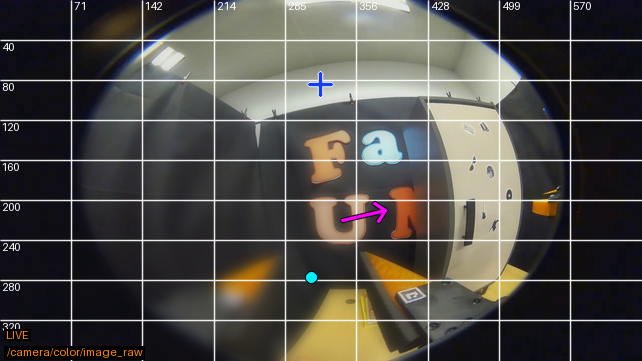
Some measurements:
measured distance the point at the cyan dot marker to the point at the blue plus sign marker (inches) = 69.3
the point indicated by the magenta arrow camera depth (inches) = 30.4
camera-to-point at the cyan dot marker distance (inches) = 33.9
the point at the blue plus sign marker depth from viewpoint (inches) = 48.4
